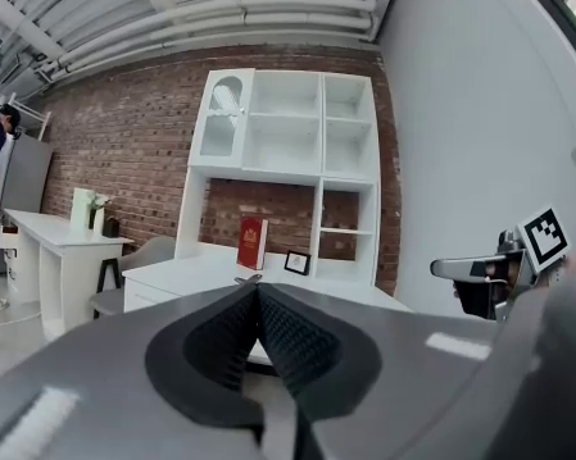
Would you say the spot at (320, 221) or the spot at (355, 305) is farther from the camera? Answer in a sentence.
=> Of the spot at (320, 221) and the spot at (355, 305), the one sitting further away is the spot at (320, 221).
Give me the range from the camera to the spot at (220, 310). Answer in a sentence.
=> From the lens, the spot at (220, 310) is about 80 mm away.
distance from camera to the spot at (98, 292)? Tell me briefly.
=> The camera depth at the spot at (98, 292) is 867 mm.
